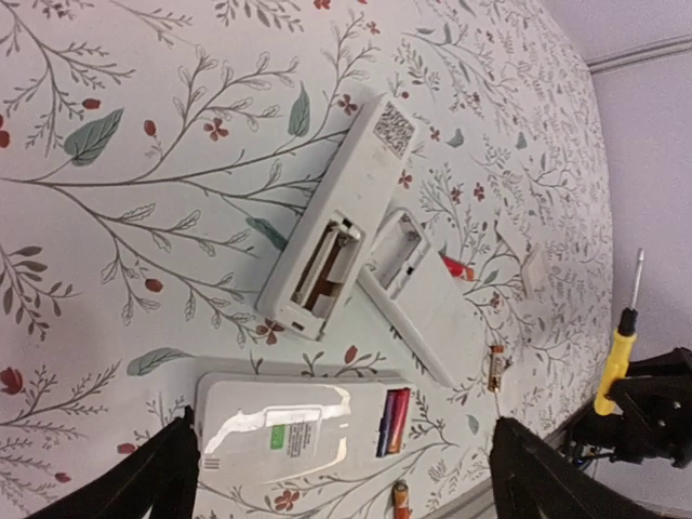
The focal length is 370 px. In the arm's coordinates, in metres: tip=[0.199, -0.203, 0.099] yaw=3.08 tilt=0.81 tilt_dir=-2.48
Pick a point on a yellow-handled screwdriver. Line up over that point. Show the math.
Yellow-handled screwdriver: pixel (625, 334)
Going straight down, the gripper lands at: (239, 379)
Offset right in the image ~ 0.239 m
Offset up in the image ~ -0.001 m
Image right, in the arm's axes = (cos(yaw), sin(yaw)) = (cos(3.08), sin(3.08)) = (-0.998, 0.062)
Image up, in the arm's axes = (-sin(yaw), cos(yaw)) = (-0.062, -0.998)
Move = offset right * image right + offset up * image up = 0.239 * (-0.998, 0.062) + (-0.001) * (-0.062, -0.998) = (-0.238, 0.016) m
Target = tip + move = (0.199, -0.203) + (-0.238, 0.016) = (-0.039, -0.187) m
Length of the move = sqrt((-0.238)**2 + 0.016**2) = 0.239 m
Lined up to begin with (within 0.02 m)? 0.239 >= 0.02, so no
